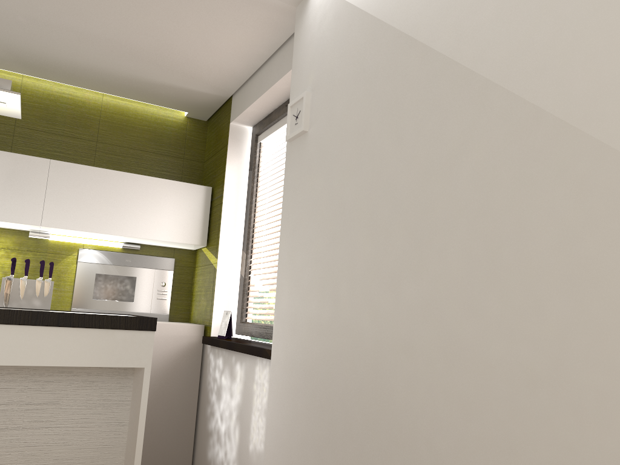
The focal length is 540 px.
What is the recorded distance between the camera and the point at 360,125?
6.35 feet

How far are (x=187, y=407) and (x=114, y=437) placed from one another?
131 centimetres

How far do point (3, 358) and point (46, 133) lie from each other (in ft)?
7.44

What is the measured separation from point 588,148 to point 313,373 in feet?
4.17

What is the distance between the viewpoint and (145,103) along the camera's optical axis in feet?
13.3

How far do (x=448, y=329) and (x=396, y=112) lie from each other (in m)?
0.73

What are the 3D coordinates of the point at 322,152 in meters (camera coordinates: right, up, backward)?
(0.05, 0.32, -2.17)

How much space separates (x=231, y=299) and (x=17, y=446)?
1.71 metres

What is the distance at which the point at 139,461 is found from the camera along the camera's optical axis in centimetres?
205

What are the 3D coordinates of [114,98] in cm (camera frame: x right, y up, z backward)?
(-144, 99, -395)

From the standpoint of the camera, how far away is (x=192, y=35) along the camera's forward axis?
296 cm

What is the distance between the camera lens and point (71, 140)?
12.4 feet

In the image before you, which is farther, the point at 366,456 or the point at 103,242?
the point at 103,242

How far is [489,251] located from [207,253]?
2.77 meters

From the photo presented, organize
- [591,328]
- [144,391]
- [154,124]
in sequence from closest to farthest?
[591,328]
[144,391]
[154,124]

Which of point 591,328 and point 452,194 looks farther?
point 452,194

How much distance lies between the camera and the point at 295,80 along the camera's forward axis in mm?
2525

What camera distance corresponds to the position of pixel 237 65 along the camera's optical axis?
10.8 ft

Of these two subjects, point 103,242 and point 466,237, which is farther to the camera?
point 103,242

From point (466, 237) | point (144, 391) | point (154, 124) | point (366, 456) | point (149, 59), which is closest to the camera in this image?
point (466, 237)

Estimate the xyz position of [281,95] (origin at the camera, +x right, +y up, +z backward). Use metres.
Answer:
(-0.17, 0.82, -3.23)

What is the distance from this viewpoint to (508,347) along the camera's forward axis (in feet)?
4.00

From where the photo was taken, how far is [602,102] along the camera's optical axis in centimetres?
109
